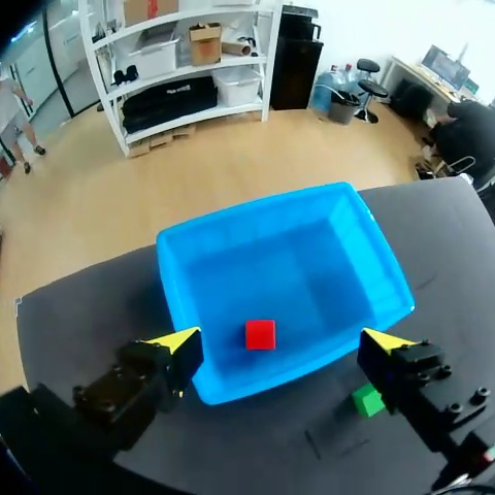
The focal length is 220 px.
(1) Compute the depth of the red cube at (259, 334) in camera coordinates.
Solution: It's 200 mm away.
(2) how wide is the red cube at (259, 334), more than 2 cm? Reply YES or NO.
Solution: YES
